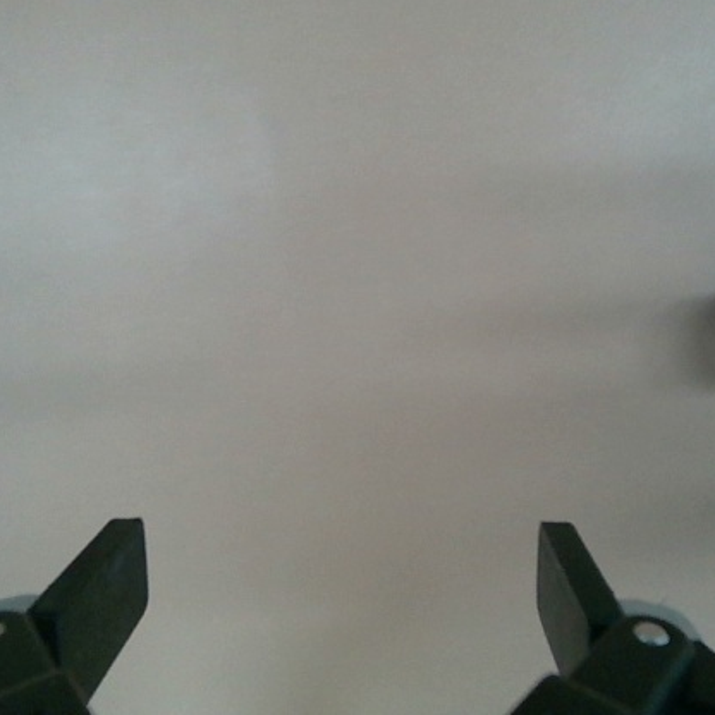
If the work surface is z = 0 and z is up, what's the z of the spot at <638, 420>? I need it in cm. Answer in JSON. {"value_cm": 0.0}
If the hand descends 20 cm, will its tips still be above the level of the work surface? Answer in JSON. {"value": true}
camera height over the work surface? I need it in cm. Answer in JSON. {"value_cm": 49.9}
